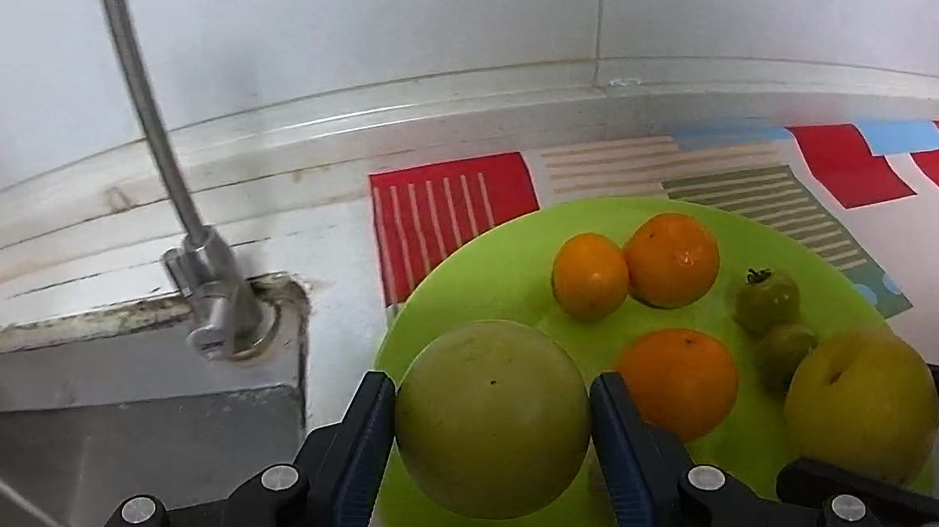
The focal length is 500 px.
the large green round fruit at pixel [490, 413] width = 0.044 metres
